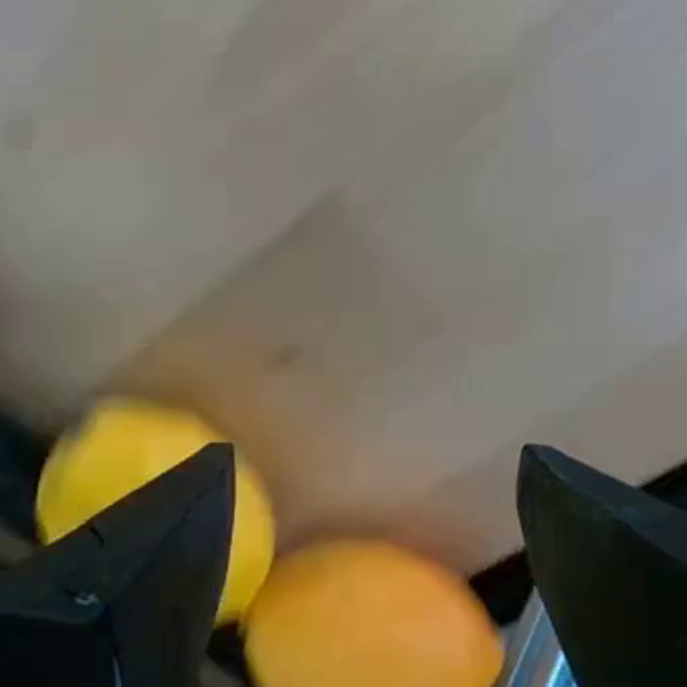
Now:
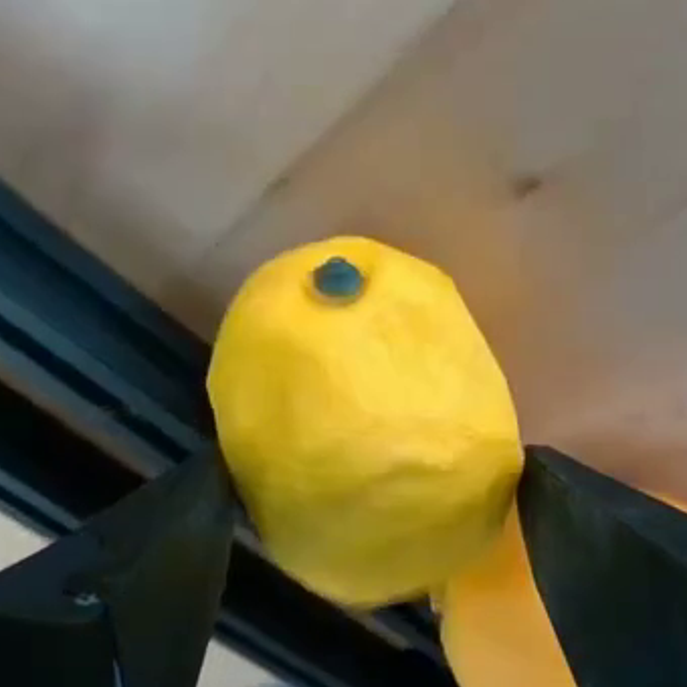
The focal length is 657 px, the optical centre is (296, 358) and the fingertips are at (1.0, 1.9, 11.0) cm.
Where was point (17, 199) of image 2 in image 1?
out of view
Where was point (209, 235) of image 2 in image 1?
[82, 380]
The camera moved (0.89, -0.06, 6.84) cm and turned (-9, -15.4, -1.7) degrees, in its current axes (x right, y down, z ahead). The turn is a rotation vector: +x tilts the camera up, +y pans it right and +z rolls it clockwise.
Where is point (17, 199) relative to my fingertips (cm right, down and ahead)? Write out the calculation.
Match in image 1: out of view, so can't triangulate
Depth by eye ≈ 12.3 cm
Right of the camera = (x - centre x) × depth / focal length = (17 - 296) × 12.3 / 657 = -5.2 cm
Down from the camera = (y - centre y) × depth / focal length = (199 - 358) × 12.3 / 657 = -3.0 cm
From the fingertips = (right, down, depth) - fingertips = (-5.2, -3.0, 12.3) - (1.0, 1.9, 11.0) = (-6.2, -4.9, 1.3) cm
If I closed now, would that point be between the fingertips? no
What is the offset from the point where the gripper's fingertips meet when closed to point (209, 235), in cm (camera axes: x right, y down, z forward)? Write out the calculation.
Match in image 1: (82, 380)
Lens distortion: small
Without the rotation = (82, 380) rotated by (9, 15.4, 1.7) degrees = (266, 274)
Disparity in x = 266 - 209 = 57 px
Pixels from centre = 266 - 296 = -30 px
Depth = (focal length × move right - pixels from centre × move ahead) / disparity = (657 × 0.89 - (-30) × 6.84) / 57 = (584.73 - (-205.2)) / 57 = 789.93 / 57 = 13.9 cm
Right of the camera = (x - centre x) × depth / focal length = (209 - 296) × 13.9 / 657 = -1.8 cm
Down from the camera = (y - centre y) × depth / focal length = (235 - 358) × 13.9 / 657 = -2.6 cm
From the fingertips = (right, down, depth) - fingertips = (-1.8, -2.6, 13.9) - (1.0, 1.9, 11.0) = (-2.8, -4.5, 2.9) cm
If I closed now, would that point be between the fingertips? no
